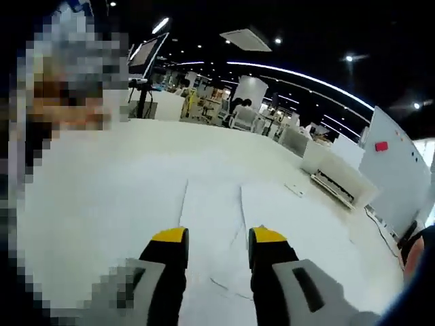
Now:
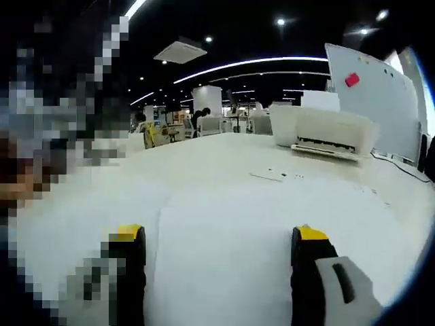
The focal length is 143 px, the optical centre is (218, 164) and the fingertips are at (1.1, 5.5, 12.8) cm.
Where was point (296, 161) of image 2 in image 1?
[309, 188]
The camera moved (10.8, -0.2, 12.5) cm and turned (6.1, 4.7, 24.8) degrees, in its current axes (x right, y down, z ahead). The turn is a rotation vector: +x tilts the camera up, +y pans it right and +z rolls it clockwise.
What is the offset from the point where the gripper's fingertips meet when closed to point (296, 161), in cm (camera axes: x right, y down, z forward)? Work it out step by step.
Same point in image 1: (309, 188)
Lens distortion: too large to triangulate
Depth by eye ≈ 30.6 cm
Right of the camera ≈ 18.7 cm
Down from the camera ≈ -0.7 cm
Offset = (right, down, depth) − fingertips = (18.7, -0.7, 30.6) − (1.1, 5.5, 12.8) = (17.6, -6.2, 17.8) cm
Would the fingertips close on that exact spot? no
